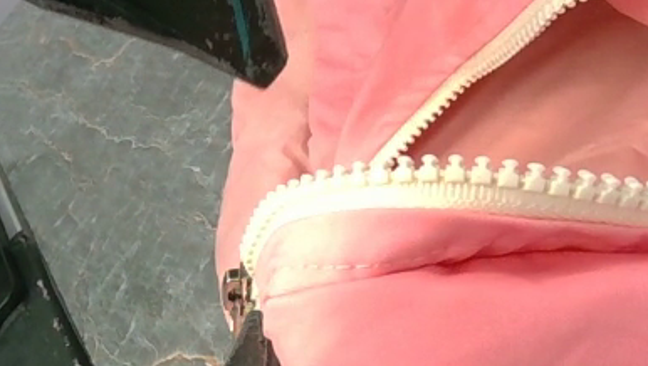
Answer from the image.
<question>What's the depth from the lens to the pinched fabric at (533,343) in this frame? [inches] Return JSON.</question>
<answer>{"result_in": 4.1}</answer>
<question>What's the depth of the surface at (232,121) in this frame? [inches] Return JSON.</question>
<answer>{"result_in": 13.8}</answer>
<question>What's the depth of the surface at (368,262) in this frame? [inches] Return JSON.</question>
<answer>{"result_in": 4.2}</answer>
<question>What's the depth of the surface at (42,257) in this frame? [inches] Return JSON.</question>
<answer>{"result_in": 15.7}</answer>
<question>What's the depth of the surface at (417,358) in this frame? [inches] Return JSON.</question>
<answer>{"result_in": 3.9}</answer>
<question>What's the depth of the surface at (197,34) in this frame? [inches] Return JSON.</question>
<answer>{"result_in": 7.7}</answer>
